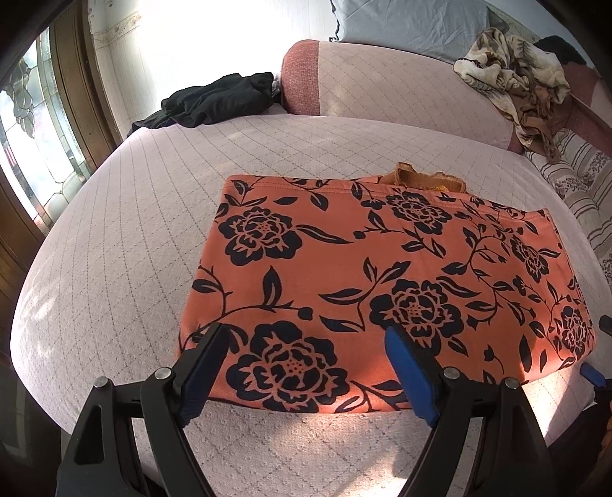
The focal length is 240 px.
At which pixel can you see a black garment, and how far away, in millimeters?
(222,99), 424 millimeters

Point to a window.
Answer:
(34, 126)

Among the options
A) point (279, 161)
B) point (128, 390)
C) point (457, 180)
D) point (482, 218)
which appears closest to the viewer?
point (128, 390)

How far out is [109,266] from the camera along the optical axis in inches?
8.62

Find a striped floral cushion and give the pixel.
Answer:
(574, 191)

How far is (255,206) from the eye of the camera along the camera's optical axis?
23.3 centimetres

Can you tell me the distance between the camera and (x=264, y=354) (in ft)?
0.47

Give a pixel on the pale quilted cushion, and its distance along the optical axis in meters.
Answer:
(115, 275), 0.210 meters

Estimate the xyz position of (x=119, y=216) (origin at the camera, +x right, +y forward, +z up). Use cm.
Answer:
(-29.2, 27.9, 7.1)

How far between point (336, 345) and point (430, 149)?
0.43 m

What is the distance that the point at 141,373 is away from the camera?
5.84 inches

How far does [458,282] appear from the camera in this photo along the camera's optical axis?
179 mm

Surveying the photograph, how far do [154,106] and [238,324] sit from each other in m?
1.14

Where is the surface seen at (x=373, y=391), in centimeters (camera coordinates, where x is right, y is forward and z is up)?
(4.2, 12.6, -8.0)

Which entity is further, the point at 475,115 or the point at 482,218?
the point at 475,115

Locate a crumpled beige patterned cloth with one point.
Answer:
(516, 77)

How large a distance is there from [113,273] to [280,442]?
255mm

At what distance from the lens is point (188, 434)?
124mm

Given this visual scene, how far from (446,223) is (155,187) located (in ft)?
1.40

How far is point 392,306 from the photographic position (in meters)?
0.17

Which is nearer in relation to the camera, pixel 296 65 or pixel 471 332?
pixel 471 332

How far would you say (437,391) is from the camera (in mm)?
63
